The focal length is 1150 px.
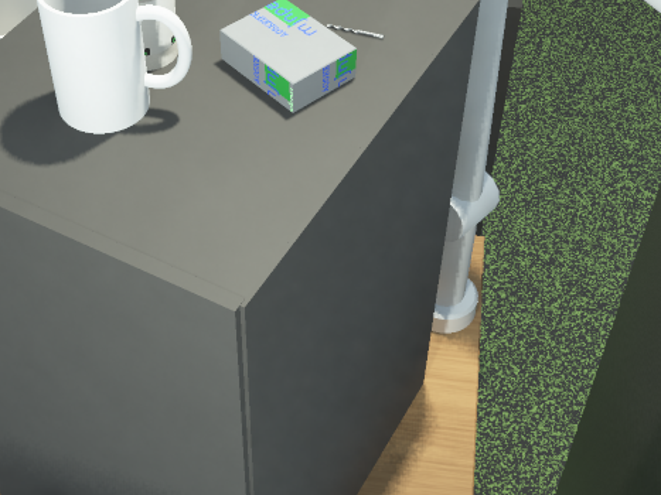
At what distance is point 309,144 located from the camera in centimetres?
84.8

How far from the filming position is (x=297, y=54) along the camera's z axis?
0.872 meters

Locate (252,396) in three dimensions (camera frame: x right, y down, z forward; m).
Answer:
(-0.056, 0.108, 0.824)

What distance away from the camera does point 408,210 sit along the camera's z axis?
102.1 centimetres

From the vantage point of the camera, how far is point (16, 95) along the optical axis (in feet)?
2.880

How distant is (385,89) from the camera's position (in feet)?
2.925

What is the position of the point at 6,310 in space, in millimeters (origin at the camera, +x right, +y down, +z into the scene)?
(-258, 50, 902)

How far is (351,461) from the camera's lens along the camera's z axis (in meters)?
1.195

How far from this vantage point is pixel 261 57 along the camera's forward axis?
0.869 metres

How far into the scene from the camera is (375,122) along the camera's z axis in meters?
0.866

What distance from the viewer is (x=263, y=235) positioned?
2.577ft
